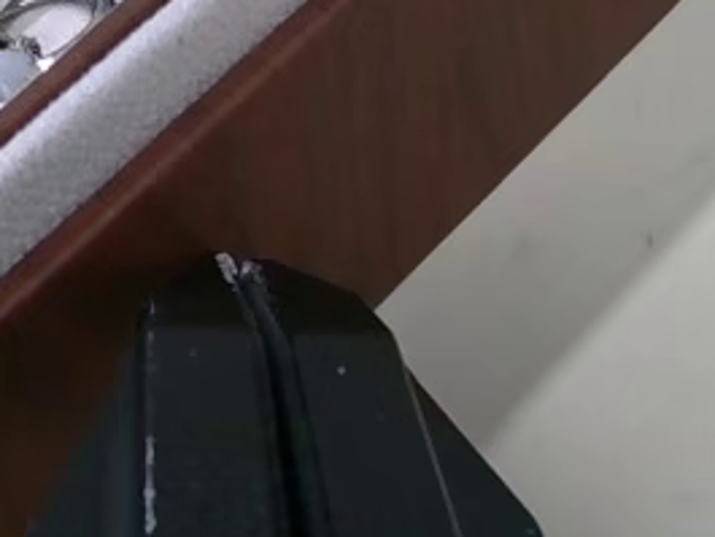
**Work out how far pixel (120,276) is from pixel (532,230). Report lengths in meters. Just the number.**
0.066

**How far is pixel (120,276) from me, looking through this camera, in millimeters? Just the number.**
87

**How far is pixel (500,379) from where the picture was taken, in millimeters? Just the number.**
131

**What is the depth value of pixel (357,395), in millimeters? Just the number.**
73

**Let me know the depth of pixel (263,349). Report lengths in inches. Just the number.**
3.1

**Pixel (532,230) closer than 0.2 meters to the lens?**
yes

